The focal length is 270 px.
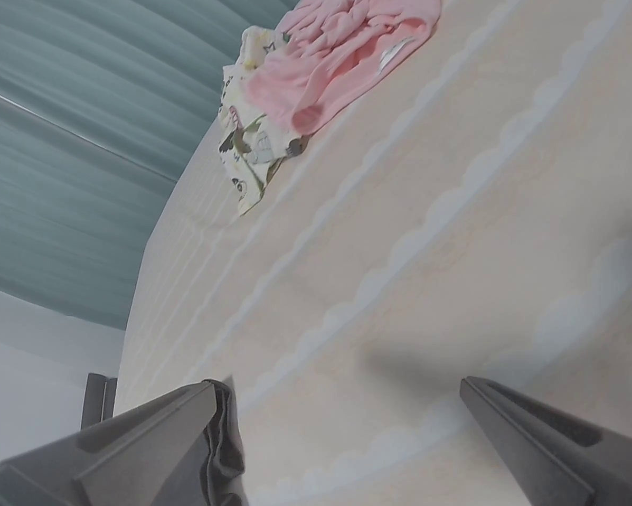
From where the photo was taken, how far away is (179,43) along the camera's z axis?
3.671ft

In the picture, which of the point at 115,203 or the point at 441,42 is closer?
the point at 441,42

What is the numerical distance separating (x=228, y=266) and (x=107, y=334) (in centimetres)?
262.2

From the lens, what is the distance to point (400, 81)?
0.624ft

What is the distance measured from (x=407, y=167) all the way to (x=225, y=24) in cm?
157.9

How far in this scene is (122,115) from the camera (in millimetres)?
1246

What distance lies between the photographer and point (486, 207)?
11.0 cm

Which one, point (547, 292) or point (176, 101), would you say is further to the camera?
point (176, 101)

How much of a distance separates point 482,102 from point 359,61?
162 mm

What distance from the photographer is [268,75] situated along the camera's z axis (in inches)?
10.50

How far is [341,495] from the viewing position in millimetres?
109

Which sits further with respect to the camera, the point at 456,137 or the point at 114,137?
the point at 114,137

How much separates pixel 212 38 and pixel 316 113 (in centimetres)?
143.5

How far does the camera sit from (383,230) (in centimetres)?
15.4

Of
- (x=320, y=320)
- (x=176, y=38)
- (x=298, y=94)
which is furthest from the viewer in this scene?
(x=176, y=38)

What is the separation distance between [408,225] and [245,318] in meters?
0.167

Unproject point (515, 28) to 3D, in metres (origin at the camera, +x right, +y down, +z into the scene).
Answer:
(0.127, -0.145, 0.118)

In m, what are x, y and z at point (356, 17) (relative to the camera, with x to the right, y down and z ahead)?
(0.041, -0.256, 0.239)

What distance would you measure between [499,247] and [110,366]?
9.110ft

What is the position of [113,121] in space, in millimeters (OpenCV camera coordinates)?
(-1148, -731, 1244)

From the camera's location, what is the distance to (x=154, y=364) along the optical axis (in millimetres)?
448

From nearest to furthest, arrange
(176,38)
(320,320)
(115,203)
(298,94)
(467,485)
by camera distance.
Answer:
(467,485) → (320,320) → (298,94) → (176,38) → (115,203)

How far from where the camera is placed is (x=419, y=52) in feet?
0.605
